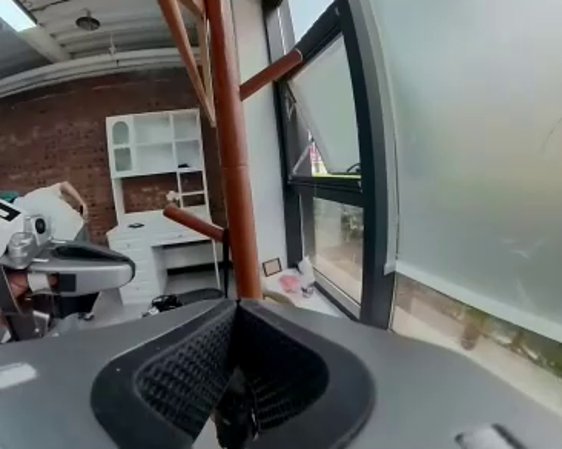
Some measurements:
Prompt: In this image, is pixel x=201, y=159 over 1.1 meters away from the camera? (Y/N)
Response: Y

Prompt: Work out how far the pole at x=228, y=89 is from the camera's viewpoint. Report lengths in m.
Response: 0.23 meters

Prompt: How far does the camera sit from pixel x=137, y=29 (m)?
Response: 1.64 meters

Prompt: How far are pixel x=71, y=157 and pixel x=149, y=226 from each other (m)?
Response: 1.36 meters

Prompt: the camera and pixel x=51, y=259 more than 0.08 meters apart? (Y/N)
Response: Y

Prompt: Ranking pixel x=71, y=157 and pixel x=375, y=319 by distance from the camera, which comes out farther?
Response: pixel x=71, y=157

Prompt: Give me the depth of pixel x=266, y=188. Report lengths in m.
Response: 1.72 meters

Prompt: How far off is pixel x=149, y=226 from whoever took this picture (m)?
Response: 2.03 meters

